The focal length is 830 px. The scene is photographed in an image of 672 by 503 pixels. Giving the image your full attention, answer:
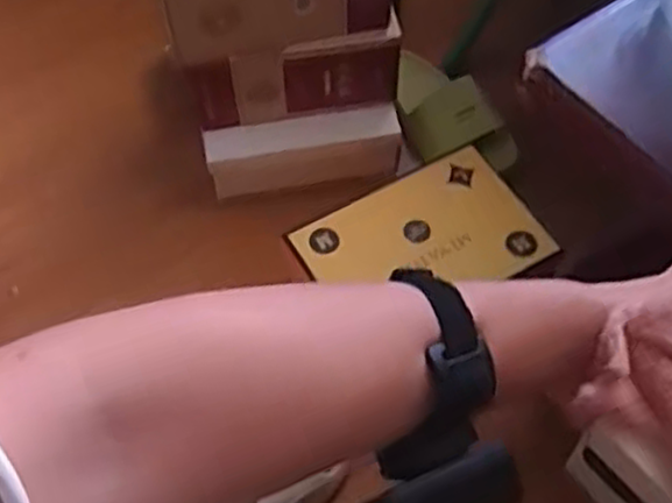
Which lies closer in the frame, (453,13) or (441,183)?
(441,183)

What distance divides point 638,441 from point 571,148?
98.1cm

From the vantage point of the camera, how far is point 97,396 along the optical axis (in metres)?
0.274

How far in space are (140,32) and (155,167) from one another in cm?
28.7

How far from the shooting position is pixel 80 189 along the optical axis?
46.85 inches

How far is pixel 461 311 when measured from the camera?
0.377 metres

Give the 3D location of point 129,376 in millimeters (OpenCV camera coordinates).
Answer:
(-70, 42, 280)

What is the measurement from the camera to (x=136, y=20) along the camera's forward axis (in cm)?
134.4

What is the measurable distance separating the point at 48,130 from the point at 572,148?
2.655ft

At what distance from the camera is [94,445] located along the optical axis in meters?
0.269

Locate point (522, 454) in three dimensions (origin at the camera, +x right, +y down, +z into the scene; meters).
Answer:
(0.202, 0.220, 0.930)

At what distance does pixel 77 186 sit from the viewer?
3.908 ft

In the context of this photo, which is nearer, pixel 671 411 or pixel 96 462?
pixel 96 462

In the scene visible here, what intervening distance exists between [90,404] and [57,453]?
1.8cm

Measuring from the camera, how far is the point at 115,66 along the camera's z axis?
1287mm

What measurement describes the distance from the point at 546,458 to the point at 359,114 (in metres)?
0.496

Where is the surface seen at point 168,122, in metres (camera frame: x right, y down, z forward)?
(-0.243, -0.187, 1.183)

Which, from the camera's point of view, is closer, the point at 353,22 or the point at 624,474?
the point at 624,474

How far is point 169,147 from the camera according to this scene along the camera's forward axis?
1172mm

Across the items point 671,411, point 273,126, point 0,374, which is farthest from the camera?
point 273,126

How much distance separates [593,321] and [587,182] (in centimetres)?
95.6

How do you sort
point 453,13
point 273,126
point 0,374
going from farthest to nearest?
point 453,13 > point 273,126 > point 0,374

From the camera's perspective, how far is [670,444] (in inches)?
15.39
